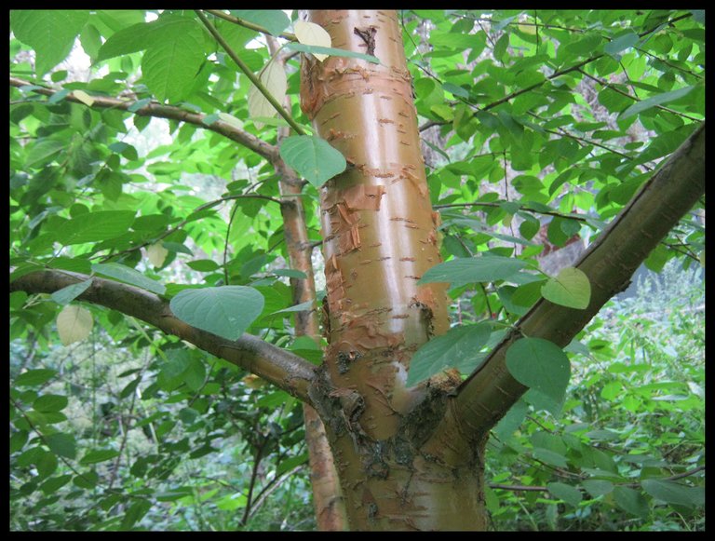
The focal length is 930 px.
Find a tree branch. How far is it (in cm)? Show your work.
Pixel: (602, 280)
Opposite edges: (438, 442), (703, 124)
Apparent size = √((703 − 438)² + (442 − 124)²) = 414 px
Real size ≈ 52.0 cm
Distance = focal length × real size / apparent size = 930 × 52.0 / 414 = 116.8 cm
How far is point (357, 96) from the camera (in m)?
1.468
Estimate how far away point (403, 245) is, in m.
1.403
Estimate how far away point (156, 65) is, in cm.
128.5
